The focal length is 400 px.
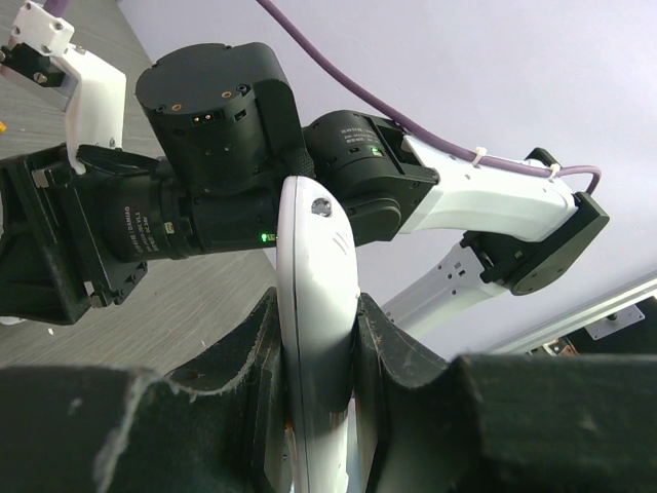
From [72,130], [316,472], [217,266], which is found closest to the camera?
[316,472]

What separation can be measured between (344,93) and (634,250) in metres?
0.65

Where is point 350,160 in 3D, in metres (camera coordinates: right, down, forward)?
(0.012, -0.051, 0.233)

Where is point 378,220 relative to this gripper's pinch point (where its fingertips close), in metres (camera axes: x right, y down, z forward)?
(0.032, -0.035, 0.088)

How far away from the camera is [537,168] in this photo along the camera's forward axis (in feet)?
1.12

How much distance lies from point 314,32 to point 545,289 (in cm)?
68.8

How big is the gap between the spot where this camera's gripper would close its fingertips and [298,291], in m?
0.06

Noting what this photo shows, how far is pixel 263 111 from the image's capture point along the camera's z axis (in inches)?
7.42

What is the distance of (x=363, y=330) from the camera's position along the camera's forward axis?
0.338 ft

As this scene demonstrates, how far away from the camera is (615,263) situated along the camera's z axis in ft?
2.62

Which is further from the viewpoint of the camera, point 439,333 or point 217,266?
point 439,333

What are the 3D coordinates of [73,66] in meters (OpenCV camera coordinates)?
(-0.134, -0.096, 0.209)

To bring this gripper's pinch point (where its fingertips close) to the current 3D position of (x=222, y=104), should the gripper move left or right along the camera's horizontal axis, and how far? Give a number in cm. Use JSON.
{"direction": "left", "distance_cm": 4.3}

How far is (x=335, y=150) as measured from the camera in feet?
0.79

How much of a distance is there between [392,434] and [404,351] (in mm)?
30

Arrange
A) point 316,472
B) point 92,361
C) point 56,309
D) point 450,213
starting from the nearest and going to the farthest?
1. point 316,472
2. point 56,309
3. point 450,213
4. point 92,361

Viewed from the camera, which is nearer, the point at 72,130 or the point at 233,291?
the point at 72,130

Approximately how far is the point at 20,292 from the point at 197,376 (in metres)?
0.24

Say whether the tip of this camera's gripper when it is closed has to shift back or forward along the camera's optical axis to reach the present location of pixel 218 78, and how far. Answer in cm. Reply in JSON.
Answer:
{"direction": "forward", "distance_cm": 3.0}

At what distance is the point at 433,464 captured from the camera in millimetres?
47

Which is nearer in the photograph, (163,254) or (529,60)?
(163,254)

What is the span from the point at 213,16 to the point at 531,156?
0.67 m

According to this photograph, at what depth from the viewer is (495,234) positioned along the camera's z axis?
41.2 cm

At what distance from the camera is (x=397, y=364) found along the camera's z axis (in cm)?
7.9

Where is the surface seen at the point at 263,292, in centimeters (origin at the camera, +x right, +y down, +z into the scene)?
(-11.6, 7.6, 70.6)

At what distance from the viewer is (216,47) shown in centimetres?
19.0

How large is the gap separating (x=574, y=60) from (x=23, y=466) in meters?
0.91
